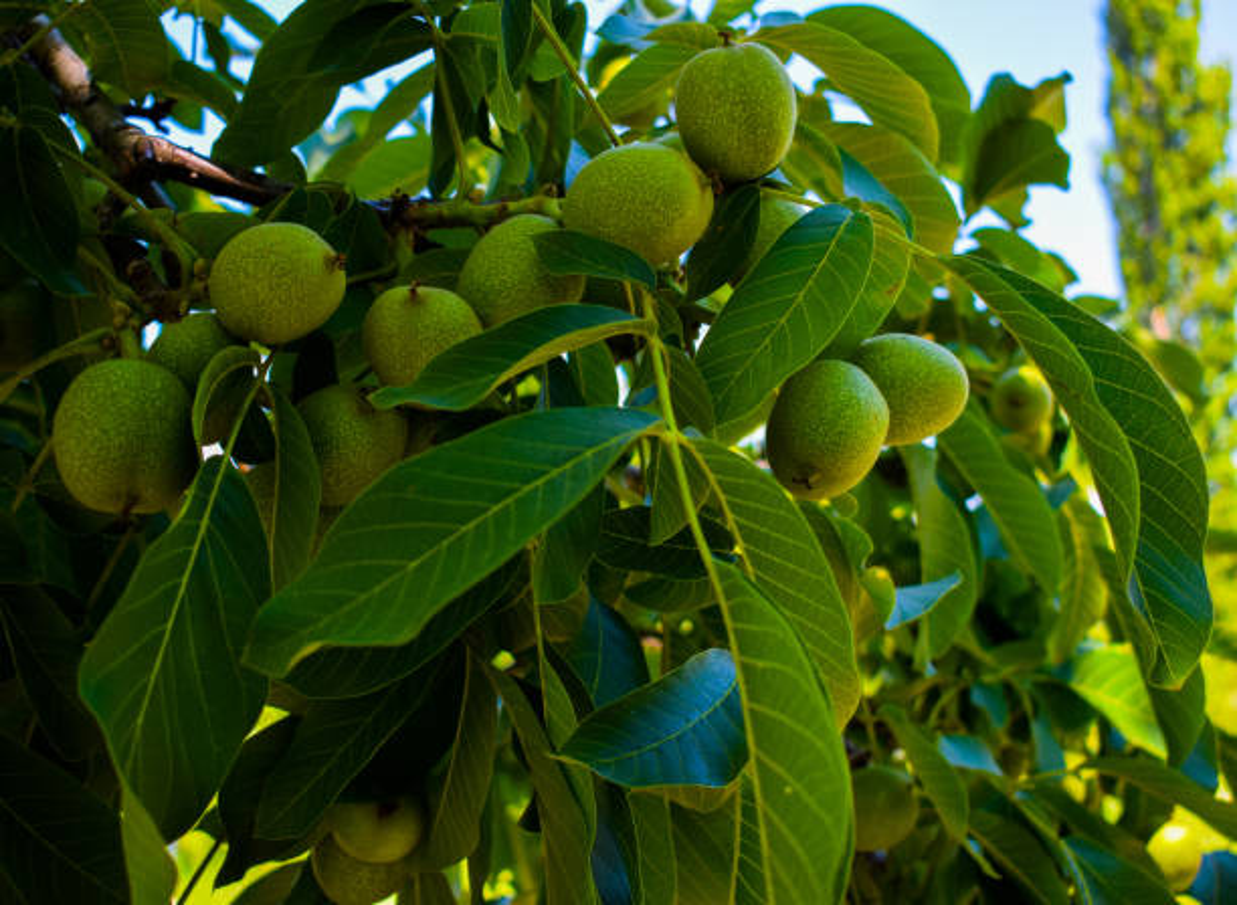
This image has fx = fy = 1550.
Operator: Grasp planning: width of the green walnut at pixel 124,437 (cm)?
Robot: Probably around 4.4 centimetres.
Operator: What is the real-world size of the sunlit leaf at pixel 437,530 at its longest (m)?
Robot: My estimate is 0.120 metres.
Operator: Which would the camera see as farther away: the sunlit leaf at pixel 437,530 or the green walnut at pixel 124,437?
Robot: Farther: the green walnut
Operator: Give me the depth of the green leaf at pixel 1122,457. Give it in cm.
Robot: Somewhere near 45.9 centimetres.
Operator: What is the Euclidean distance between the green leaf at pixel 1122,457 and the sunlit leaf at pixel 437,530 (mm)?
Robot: Close to 205 millimetres.
